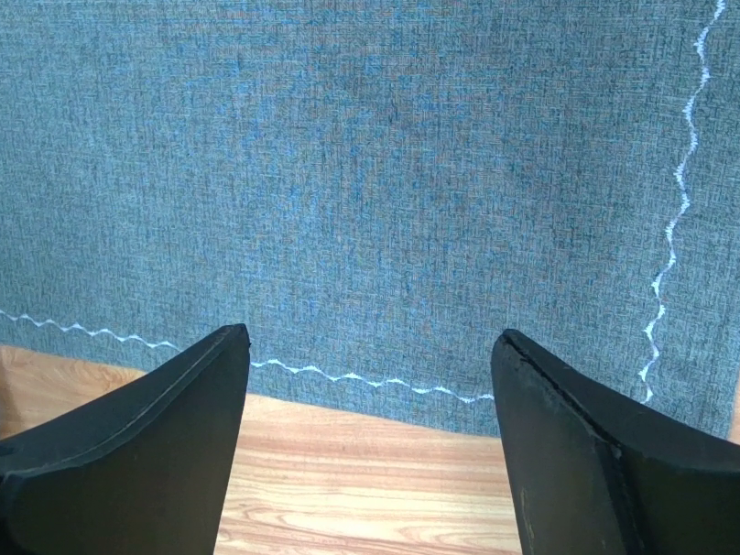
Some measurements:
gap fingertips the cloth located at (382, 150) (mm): 134
